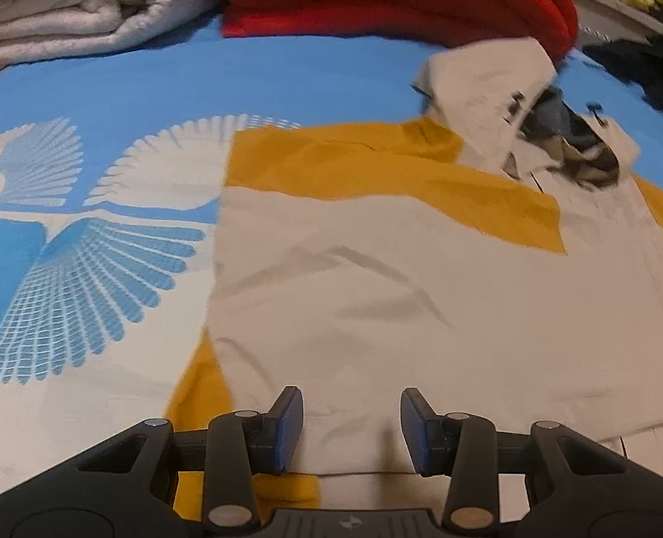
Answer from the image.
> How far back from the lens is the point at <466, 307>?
25.2 cm
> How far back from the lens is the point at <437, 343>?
23.7 cm
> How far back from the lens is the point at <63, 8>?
48.7 cm
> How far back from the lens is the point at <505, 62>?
44.1 cm
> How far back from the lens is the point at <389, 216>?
28.6 cm
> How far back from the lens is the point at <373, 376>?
22.3 cm
